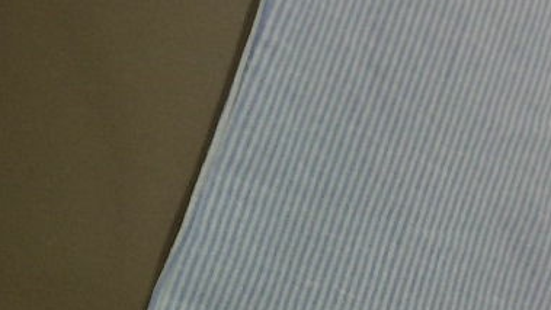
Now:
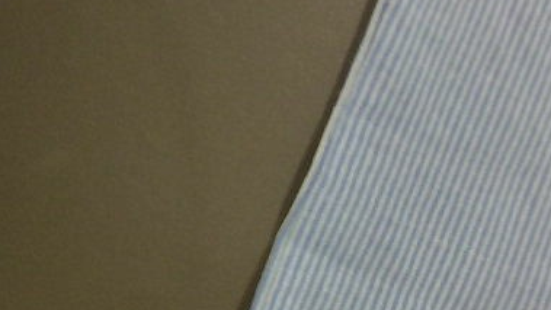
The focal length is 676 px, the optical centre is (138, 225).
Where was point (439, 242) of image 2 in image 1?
[311, 284]
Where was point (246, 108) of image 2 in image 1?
[119, 170]
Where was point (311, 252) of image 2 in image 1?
[188, 303]
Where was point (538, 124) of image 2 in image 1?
[399, 167]
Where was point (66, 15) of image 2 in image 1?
out of view
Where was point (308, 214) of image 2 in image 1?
[184, 266]
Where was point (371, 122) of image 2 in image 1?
[239, 176]
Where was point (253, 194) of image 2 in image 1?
[130, 250]
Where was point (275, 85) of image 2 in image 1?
[146, 146]
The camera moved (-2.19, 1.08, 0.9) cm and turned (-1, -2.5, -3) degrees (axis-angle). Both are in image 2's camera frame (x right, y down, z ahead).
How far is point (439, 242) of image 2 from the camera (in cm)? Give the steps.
Match in image 1: (311, 284)
Lens distortion: small
With the camera's turn undone = (311, 284) rotated by (1, 2.5, 3) degrees = (339, 283)
Disparity in x = 339 - 439 = -100 px
Pixels from centre = 339 - 138 = 201 px
Depth = (focal length · move right - pixels from centre · move ahead) / disparity = (676 · (-2.19) - 201 · 0.9) / (-100) = (-1480.44 - 180.9) / (-100) = -1661.34 / (-100) = 16.6 cm
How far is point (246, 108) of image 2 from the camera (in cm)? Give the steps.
Match in image 1: (119, 170)
Lens distortion: small
With the camera's turn undone = (119, 170) rotated by (1, 2.5, 3) degrees = (152, 158)
Disparity in x = 152 - 246 = -94 px
Pixels from centre = 152 - 138 = 14 px
Depth = (focal length · move right - pixels from centre · move ahead) / disparity = (676 · (-2.19) - 14 · 0.9) / (-94) = (-1480.44 - 12.6) / (-94) = -1493.04 / (-94) = 15.9 cm
